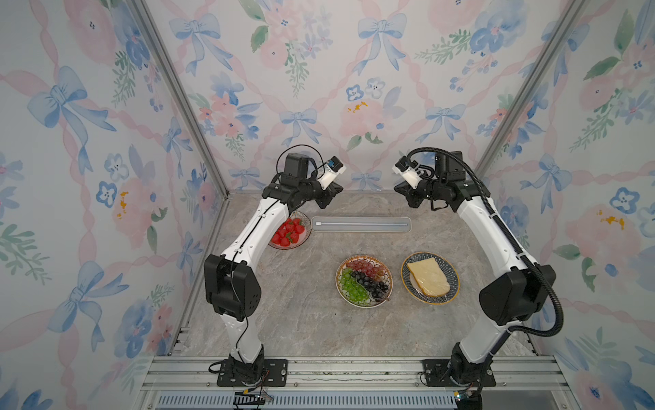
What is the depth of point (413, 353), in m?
0.796
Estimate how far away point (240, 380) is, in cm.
69.7
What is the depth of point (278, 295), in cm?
91.4
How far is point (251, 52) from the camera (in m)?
0.812
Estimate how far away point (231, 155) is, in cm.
111.8
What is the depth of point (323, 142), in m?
1.064
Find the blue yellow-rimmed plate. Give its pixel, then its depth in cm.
(428, 276), 91.7 cm
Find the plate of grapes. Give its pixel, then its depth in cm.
(362, 281), 89.6 cm
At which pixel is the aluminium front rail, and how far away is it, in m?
(361, 384), 0.748 m
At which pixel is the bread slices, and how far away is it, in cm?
(433, 281), 90.3 cm
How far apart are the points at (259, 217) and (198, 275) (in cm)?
62.2
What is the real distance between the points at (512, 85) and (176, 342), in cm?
143.0
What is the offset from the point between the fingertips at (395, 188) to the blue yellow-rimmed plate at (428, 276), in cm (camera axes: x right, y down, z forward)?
14.1, 30.6, 8.4
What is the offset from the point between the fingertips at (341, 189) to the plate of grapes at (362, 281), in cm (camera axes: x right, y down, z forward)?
7.5, 31.7, 7.1
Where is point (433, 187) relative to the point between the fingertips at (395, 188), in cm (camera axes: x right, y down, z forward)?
6.6, 1.3, -14.5
